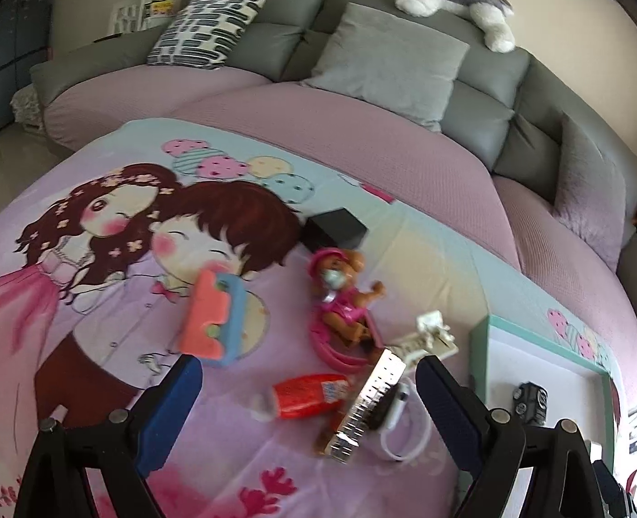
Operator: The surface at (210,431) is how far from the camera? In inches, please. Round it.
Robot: Roughly 6 inches from the viewpoint.
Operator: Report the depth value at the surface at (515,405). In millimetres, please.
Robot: The camera is 186 millimetres from the surface at (515,405).
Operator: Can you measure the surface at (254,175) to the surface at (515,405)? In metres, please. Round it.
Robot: Around 0.37 metres, point to point.
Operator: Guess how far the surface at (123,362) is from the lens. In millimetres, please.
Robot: Close to 151 millimetres.
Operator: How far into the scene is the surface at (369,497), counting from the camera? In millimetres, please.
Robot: Its depth is about 132 millimetres.
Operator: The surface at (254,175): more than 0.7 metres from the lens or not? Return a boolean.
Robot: false
